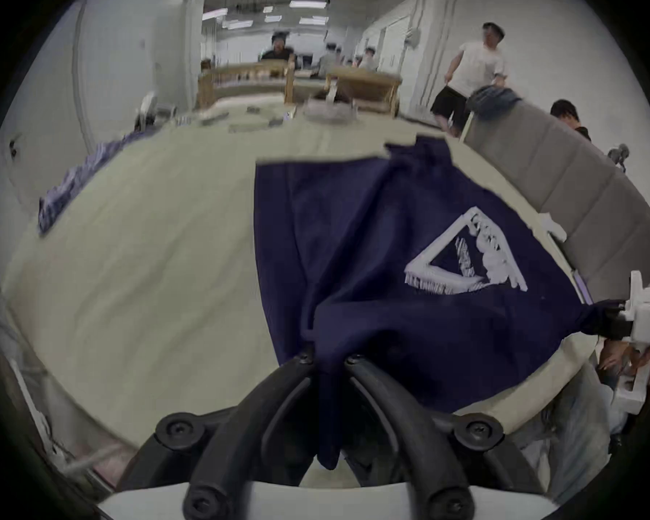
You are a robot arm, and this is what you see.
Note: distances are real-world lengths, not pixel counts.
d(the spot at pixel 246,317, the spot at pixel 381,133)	679mm.
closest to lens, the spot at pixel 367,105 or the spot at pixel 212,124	The spot at pixel 212,124.
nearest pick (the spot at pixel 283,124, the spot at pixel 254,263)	The spot at pixel 254,263.
